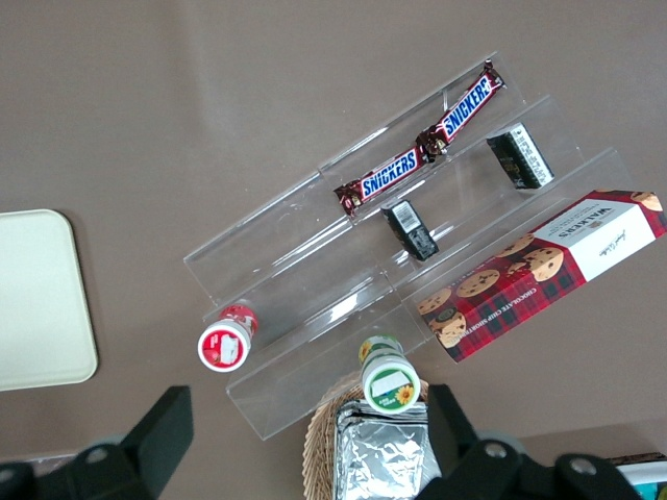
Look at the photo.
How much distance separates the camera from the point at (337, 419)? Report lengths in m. 0.581 m
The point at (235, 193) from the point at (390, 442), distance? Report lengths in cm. 39.7 cm
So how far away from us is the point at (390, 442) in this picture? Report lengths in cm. 54.7 cm
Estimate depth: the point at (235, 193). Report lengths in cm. 57.9 cm
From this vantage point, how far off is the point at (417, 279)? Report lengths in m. 0.580 m
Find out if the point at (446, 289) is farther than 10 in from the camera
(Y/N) Y
